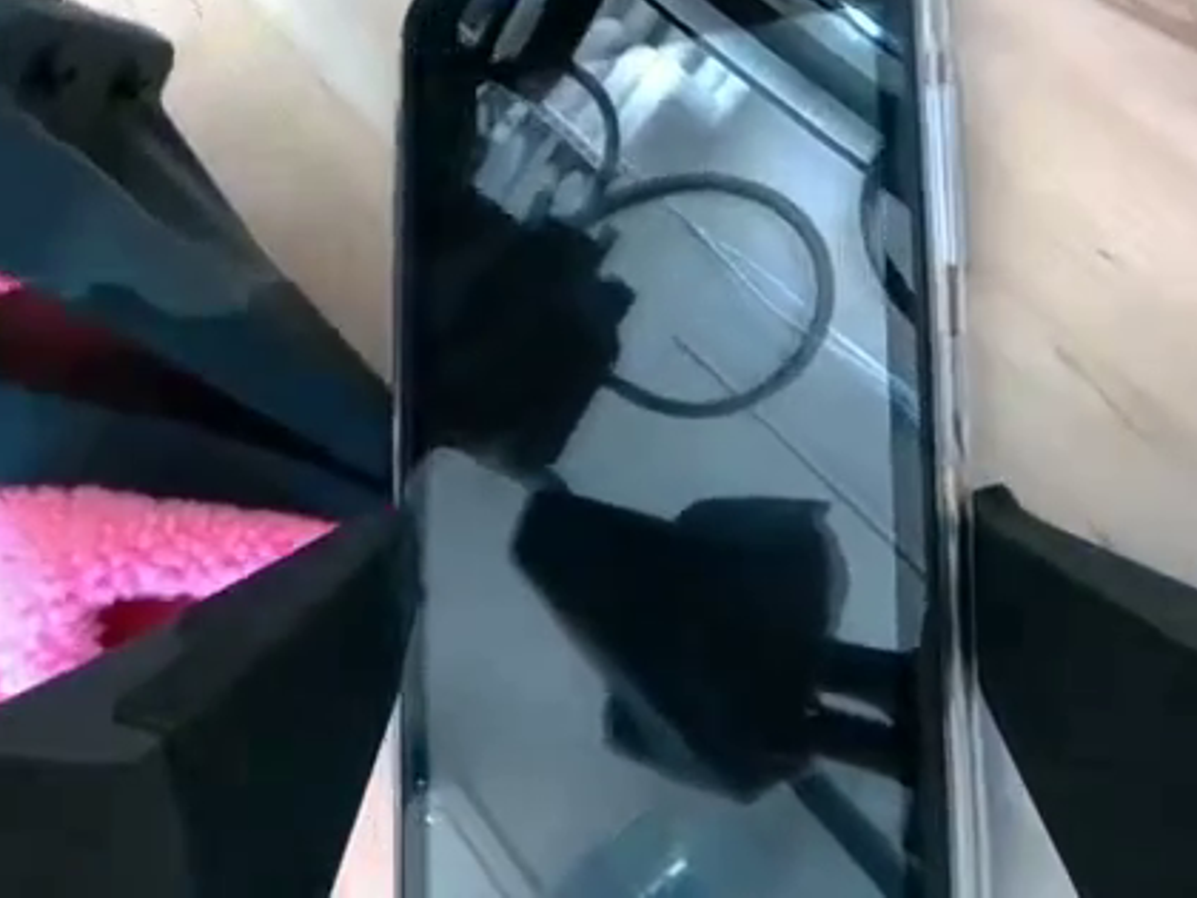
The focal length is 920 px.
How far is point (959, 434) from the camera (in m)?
0.10
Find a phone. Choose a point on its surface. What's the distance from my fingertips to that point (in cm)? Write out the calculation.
Where the fingertips would meet: at (703, 544), depth ≈ 10.9 cm
Phone: at (685, 685), depth ≈ 10.7 cm
Ahead = object depth - fingertip depth = 10.7 - 10.9 = -0.2 cm
Right of the fingertips ≈ -0.2 cm
Down from the fingertips ≈ 1.6 cm
Straight-line distance = sqrt(ahead^2 + right^2 + down^2) = sqrt((-0.2)^2 + (-0.2)^2 + 1.6^2) = 1.6 cm
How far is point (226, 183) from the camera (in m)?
0.17
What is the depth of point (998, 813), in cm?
10.5
